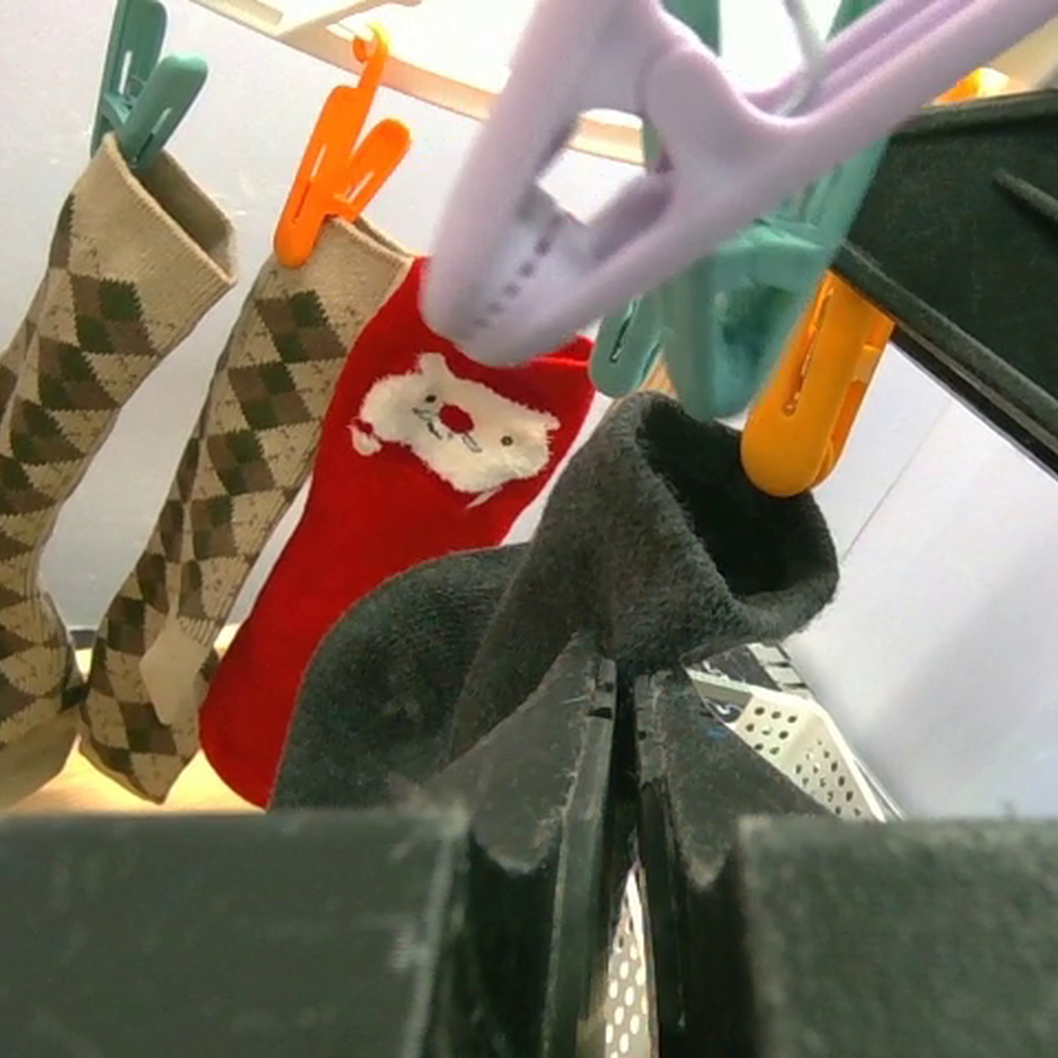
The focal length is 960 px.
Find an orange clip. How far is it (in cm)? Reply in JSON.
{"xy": [349, 164], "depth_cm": 29.3}
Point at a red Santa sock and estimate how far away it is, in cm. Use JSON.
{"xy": [452, 430], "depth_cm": 32.1}
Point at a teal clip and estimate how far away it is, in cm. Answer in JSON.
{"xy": [146, 87], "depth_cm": 28.1}
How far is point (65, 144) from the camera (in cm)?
43.8
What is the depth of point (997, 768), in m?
0.808
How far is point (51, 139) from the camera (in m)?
0.434
